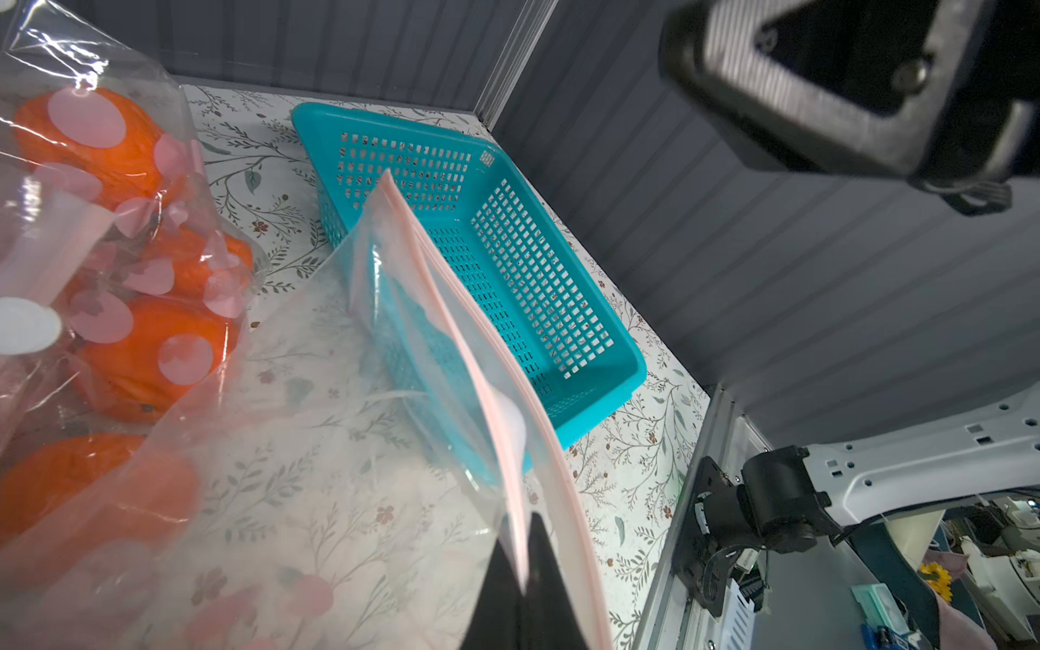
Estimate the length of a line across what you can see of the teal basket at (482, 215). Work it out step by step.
True size ≈ 39.1 cm
Opposite edges: (311, 103), (635, 388)
Size in pixels = √((635 - 311)² + (388 - 103)²) = 432 px
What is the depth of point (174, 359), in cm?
19.7
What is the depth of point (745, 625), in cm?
42.7
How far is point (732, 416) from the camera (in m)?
0.677
